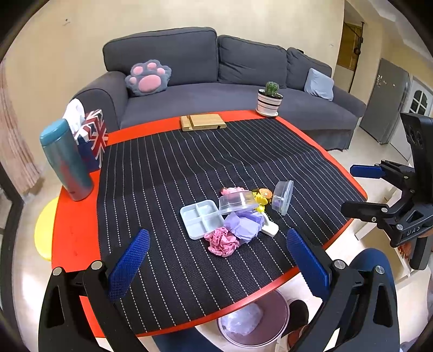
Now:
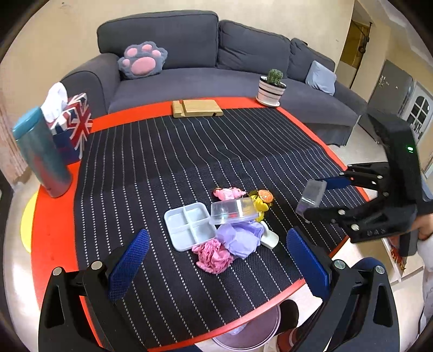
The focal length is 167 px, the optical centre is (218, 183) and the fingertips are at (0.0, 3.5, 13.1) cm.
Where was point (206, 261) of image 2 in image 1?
[216, 245]
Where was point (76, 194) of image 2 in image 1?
[99, 198]
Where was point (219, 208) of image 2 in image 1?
[225, 200]
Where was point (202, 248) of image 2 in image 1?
[212, 234]
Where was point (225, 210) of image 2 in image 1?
[230, 201]
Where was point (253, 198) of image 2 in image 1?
[254, 194]
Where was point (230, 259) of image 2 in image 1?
[236, 243]
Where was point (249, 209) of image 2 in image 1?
[250, 201]
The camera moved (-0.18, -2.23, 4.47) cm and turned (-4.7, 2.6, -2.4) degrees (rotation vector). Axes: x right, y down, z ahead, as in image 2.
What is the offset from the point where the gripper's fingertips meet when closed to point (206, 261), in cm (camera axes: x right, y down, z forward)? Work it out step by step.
In image 1: (216, 245)
Lens distortion: too large to triangulate
Estimated depth ~ 16.5 cm
Right of the camera ~ -1.3 cm
Down from the camera ~ 8.4 cm
Offset = (right, down, depth) - fingertips = (-1.3, 8.4, 16.5) - (0.0, 3.5, 13.1) = (-1.3, 4.9, 3.4) cm
Between the fingers? no
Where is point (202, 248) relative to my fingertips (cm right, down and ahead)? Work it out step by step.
In image 1: (212, 234)
Lens distortion: small
Without the rotation = (212, 234) rotated by (4.7, -2.6, 2.4) degrees = (203, 219)
Shift in y = 219 - 248 = -29 px
Pixels from centre = 219 - 183 = 36 px
Depth = (focal length * move down - pixels from centre * move ahead) / shift = (167 * (-2.23) - 36 * 4.47) / (-29) = (-372.41 - 160.92) / (-29) = -533.33 / (-29) = 18.4 cm
Right of the camera ~ -1.9 cm
Down from the camera ~ 7.6 cm
Offset = (right, down, depth) - fingertips = (-1.9, 7.6, 18.4) - (0.0, 3.5, 13.1) = (-1.9, 4.1, 5.3) cm
Between the fingers? no
